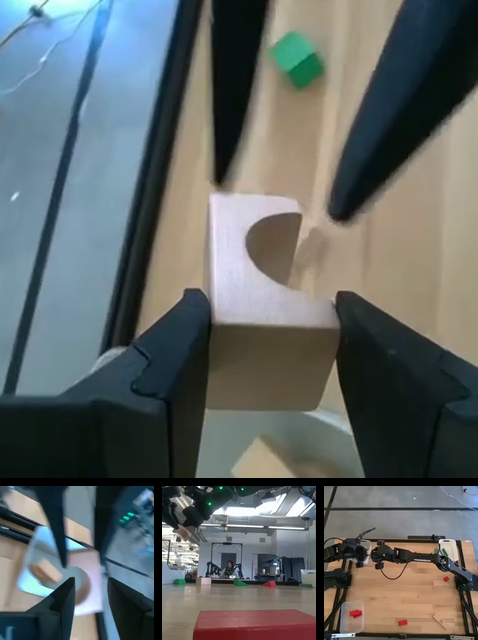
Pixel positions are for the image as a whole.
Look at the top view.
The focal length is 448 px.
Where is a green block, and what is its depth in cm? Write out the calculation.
Position in the image: (293, 59)
Edge pixels: (283, 74), (312, 45)
Size in the image = √((312 − 283)² + (74 − 45)²) = 41 px
True size ≈ 3.6 cm
Depth = focal length × true size ÷ size in the image = 448 × 3.6 ÷ 41 = 39.3 cm
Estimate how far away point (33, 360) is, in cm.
163.9
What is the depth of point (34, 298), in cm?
173.1
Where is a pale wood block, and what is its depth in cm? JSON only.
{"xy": [259, 304], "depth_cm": 10.6}
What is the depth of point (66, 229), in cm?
176.7
